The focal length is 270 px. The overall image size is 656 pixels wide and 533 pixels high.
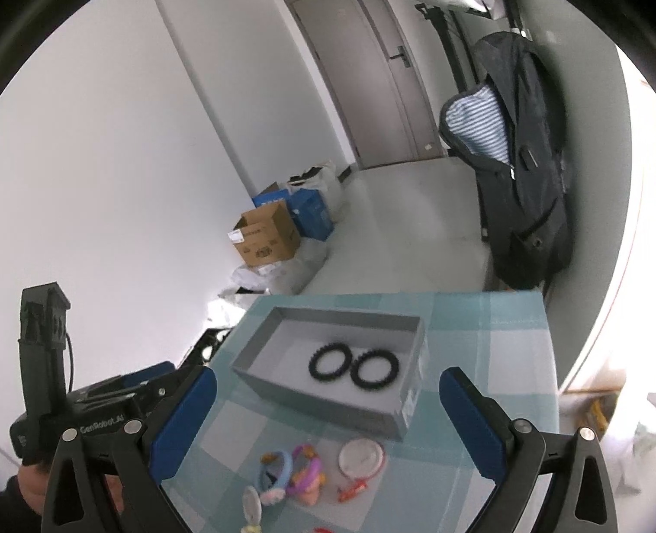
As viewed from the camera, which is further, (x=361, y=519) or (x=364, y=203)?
(x=364, y=203)

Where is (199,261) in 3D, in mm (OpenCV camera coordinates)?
(-588, -32, 1123)

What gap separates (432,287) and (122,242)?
3.966 feet

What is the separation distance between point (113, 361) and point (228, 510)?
3.039ft

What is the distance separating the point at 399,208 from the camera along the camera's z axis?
156.2cm

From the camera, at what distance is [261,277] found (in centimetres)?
119.0

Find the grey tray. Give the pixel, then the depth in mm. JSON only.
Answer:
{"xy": [323, 404], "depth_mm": 199}

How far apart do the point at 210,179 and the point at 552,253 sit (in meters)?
1.33

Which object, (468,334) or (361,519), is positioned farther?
(468,334)

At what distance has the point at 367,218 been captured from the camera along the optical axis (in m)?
1.59

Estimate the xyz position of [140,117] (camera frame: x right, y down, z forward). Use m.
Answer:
(-0.813, -0.679, 0.818)

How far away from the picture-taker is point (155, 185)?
935 mm

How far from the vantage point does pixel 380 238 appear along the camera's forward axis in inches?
53.12

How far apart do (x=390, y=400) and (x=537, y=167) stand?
0.39 metres

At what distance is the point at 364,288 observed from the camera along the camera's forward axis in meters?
1.07

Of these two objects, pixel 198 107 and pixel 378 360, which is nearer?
pixel 378 360

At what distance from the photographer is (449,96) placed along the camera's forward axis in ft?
5.75

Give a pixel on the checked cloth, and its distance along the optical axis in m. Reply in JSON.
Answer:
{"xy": [486, 332], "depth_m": 0.244}

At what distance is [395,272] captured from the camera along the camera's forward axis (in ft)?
3.55
